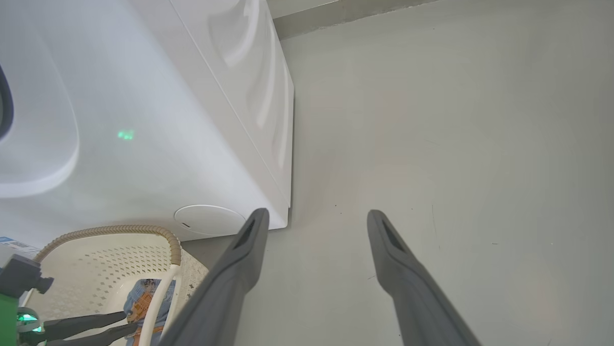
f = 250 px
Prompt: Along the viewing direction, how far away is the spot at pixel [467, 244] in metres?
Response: 0.344

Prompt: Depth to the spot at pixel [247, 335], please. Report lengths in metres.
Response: 0.345

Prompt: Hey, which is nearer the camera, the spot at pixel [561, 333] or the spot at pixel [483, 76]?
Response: spot at pixel [561, 333]

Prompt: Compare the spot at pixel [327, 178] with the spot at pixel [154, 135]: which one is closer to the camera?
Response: spot at pixel [154, 135]

